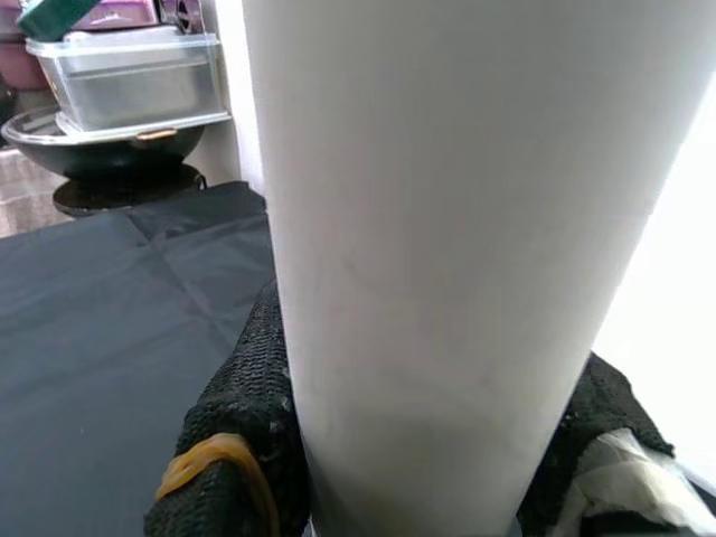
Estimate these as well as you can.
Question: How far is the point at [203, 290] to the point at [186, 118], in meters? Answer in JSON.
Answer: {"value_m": 0.450}

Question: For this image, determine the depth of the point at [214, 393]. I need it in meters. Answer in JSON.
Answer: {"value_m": 0.061}

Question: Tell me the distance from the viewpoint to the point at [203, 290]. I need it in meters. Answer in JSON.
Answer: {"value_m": 0.512}

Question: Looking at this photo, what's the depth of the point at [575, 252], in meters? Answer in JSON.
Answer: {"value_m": 0.053}

